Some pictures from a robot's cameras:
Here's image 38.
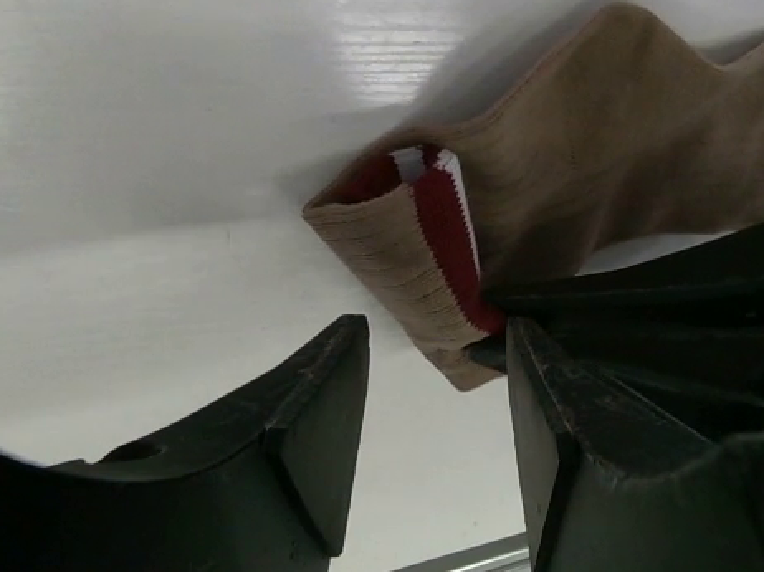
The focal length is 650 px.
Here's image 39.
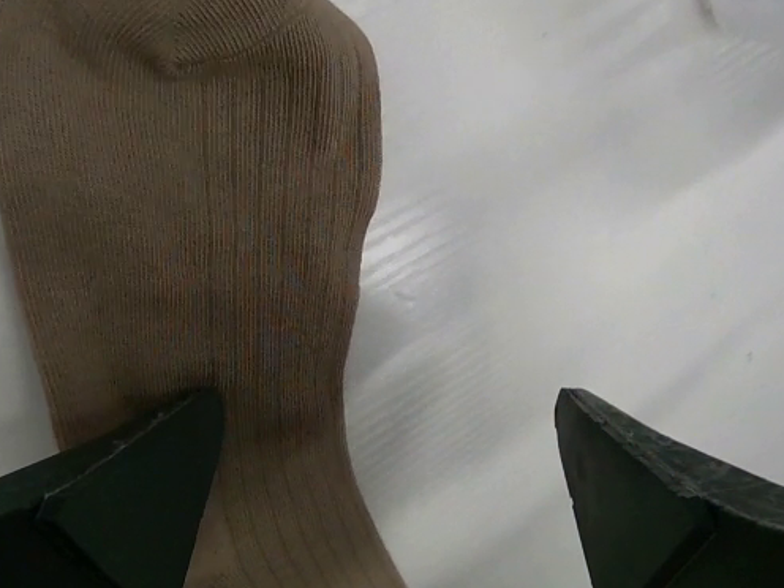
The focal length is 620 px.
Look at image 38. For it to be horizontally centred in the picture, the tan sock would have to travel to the left.
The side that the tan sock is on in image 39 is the left.
